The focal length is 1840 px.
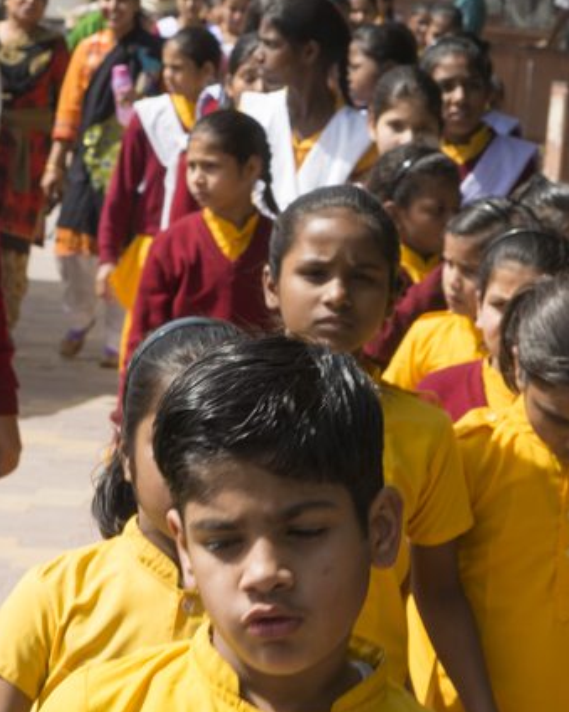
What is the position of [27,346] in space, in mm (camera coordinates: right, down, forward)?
(-1613, -55, 11625)

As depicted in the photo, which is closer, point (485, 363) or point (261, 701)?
point (261, 701)

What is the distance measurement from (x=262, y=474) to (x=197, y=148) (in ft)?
12.2

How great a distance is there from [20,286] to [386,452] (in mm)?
7611

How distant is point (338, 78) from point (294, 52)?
312 millimetres

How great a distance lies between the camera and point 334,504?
1894 mm

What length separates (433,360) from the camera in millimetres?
4338

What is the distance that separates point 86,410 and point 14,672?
762 cm

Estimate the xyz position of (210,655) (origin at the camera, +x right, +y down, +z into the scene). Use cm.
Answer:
(-8, 32, 196)

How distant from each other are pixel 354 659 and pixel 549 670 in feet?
3.84

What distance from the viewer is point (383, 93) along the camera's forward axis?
6.21 metres

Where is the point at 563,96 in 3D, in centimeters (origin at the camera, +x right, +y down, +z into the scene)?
(166, -154, 1100)

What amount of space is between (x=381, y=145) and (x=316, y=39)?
45cm

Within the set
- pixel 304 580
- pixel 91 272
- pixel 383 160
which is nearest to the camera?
pixel 304 580

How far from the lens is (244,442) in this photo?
6.17 ft

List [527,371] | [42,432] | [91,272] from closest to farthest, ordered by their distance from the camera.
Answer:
[527,371] < [42,432] < [91,272]

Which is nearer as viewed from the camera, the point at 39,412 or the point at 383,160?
the point at 383,160

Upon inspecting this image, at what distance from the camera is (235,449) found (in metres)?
1.88

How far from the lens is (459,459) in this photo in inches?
120

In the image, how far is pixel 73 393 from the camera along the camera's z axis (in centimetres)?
1036

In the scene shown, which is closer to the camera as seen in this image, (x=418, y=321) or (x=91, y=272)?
(x=418, y=321)

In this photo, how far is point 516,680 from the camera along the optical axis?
3.13 m

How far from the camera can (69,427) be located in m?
9.49
